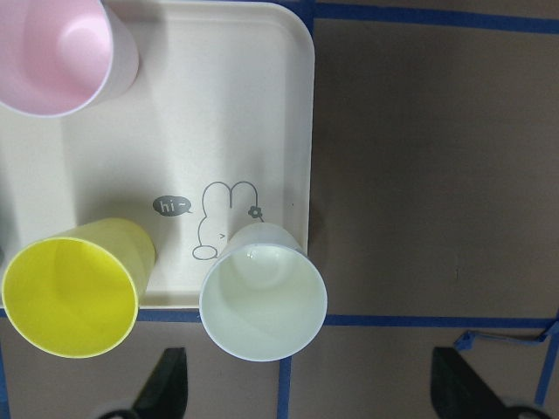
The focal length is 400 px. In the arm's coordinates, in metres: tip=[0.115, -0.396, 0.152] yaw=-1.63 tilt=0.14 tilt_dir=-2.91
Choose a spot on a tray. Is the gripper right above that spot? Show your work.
Tray: pixel (196, 156)
Going straight down, the gripper lands at: (289, 239)
Error right in the picture ≈ -0.067 m
Error up in the picture ≈ 0.064 m
Picture right, in the arm's axes = (cos(yaw), sin(yaw)) = (cos(-1.63), sin(-1.63)) = (-0.059, -0.998)
Picture up, in the arm's axes = (-sin(yaw), cos(yaw)) = (0.998, -0.059)
Move = error right * picture right + error up * picture up = -0.067 * (-0.059, -0.998) + 0.064 * (0.998, -0.059) = (0.068, 0.063) m
New position = tip + move = (0.115, -0.396) + (0.068, 0.063) = (0.183, -0.333) m
Distance to move = sqrt(0.068^2 + 0.063^2) = 0.093 m
Lined up (within 0.02 m)? 0.093 >= 0.02, so no
